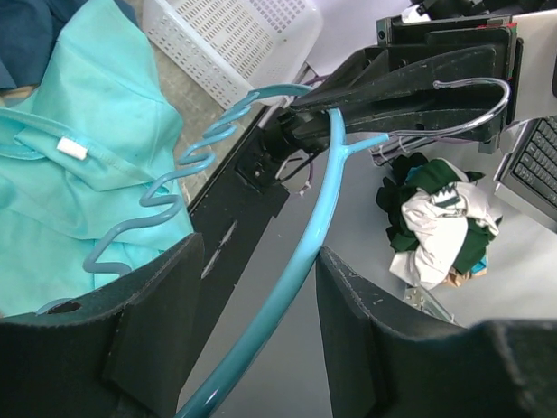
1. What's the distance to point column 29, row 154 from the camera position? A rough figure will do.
approximately 35 cm
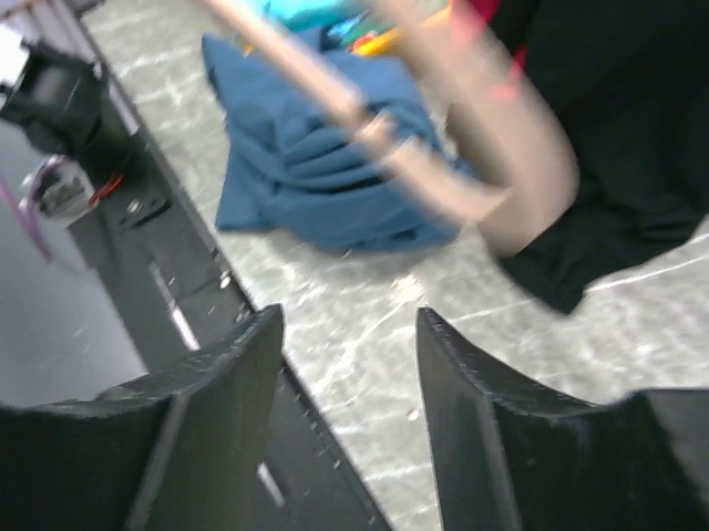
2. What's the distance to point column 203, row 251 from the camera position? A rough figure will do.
approximately 48 cm
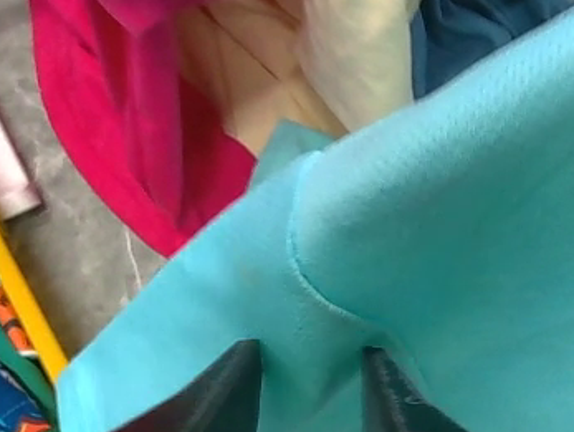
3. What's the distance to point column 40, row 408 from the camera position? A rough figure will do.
approximately 36 cm
